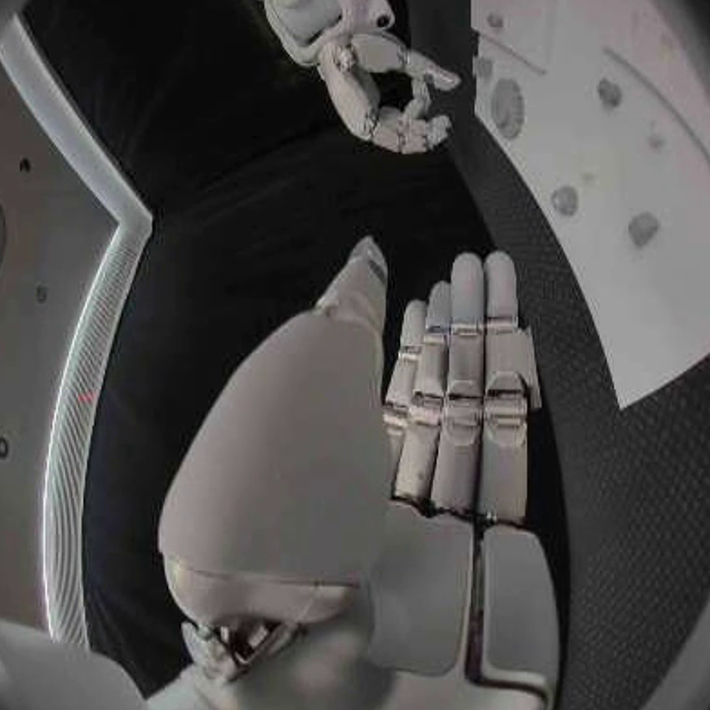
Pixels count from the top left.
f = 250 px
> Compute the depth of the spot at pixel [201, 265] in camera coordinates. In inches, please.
38.9 in
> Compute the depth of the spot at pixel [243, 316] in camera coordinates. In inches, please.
32.7 in
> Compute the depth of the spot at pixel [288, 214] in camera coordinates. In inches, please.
39.1 in
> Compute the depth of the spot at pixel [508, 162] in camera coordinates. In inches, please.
11.0 in
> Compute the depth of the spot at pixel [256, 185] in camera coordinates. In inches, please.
45.0 in
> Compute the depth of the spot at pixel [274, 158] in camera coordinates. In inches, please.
48.1 in
